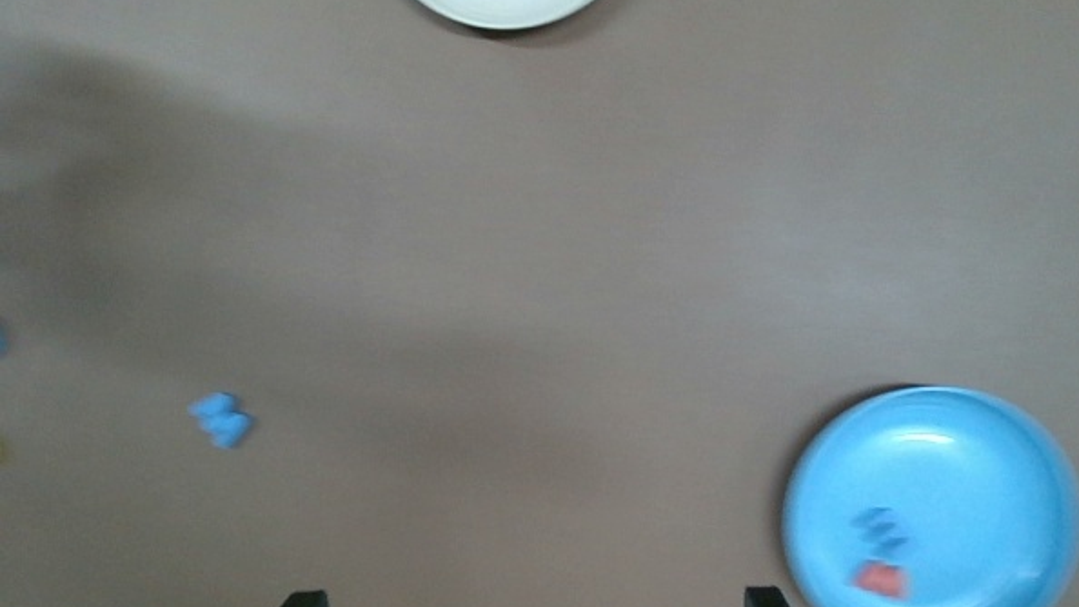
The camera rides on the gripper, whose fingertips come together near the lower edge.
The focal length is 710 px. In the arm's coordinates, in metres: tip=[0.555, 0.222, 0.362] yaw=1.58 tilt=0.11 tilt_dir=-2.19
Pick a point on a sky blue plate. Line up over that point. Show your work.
Sky blue plate: at (934, 504)
Where the gripper would land: (610, 397)
Gap right in the picture ~ 0.235 m
Gap up in the picture ~ -0.080 m
Picture right, in the arm's axes = (cos(yaw), sin(yaw)) = (cos(1.58), sin(1.58)) = (-0.009, 1.000)
Picture up, in the arm's axes = (-sin(yaw), cos(yaw)) = (-1.000, -0.009)
Move = gap right * picture right + gap up * picture up = 0.235 * (-0.009, 1.000) + (-0.080) * (-1.000, -0.009) = (0.078, 0.236) m
Goal = tip + move = (0.555, 0.222) + (0.078, 0.236) = (0.633, 0.458) m
Distance to move = sqrt(0.078**2 + 0.236**2) = 0.249 m
Lined up to begin with (within 0.02 m)? 0.249 >= 0.02, so no
